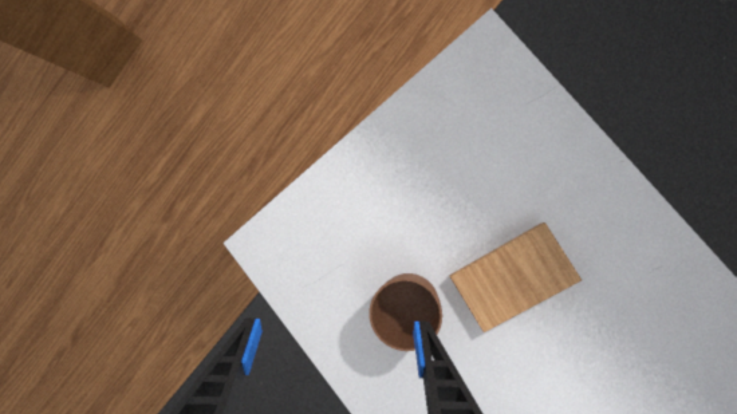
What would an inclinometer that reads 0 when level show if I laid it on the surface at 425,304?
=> about 0 degrees
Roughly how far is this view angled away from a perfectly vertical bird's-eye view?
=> about 10 degrees
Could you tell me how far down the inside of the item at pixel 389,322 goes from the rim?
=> about 4 centimetres
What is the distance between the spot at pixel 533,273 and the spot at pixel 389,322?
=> about 12 centimetres
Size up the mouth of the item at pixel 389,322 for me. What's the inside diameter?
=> about 5 centimetres
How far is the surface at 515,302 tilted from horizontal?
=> about 0 degrees
